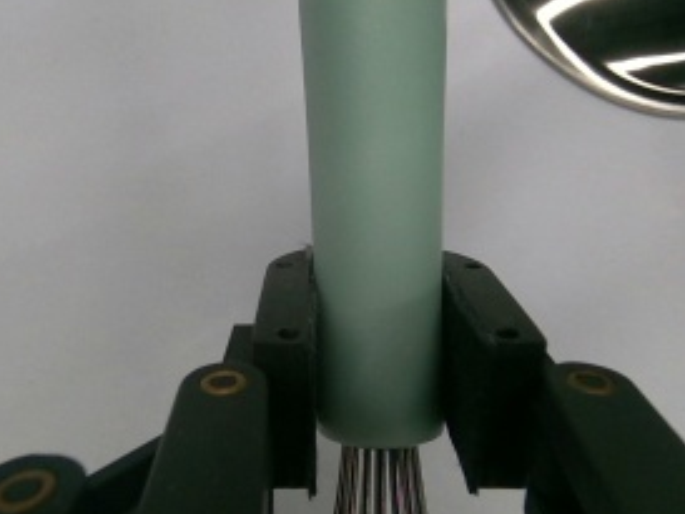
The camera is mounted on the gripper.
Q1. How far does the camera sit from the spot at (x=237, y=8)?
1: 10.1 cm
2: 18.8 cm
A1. 2

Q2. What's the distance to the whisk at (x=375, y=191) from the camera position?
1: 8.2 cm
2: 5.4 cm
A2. 1

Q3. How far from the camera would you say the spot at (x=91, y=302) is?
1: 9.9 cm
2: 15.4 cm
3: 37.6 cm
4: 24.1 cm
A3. 2

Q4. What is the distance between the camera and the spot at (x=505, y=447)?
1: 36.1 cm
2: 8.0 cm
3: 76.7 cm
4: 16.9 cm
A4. 2

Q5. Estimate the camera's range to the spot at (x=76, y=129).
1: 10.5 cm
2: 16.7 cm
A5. 2

